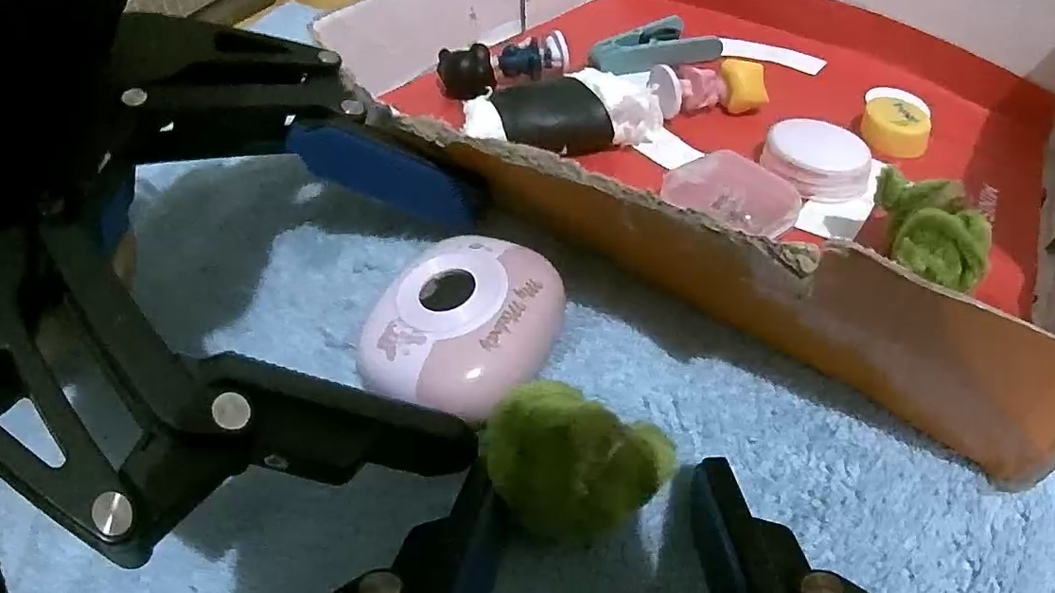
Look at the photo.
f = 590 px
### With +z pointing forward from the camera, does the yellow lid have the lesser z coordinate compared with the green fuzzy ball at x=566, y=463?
No.

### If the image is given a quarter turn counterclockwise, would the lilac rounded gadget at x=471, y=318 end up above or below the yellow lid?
Below.

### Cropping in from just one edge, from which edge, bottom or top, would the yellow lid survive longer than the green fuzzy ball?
Bottom.

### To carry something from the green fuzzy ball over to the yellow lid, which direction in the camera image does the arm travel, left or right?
Right.

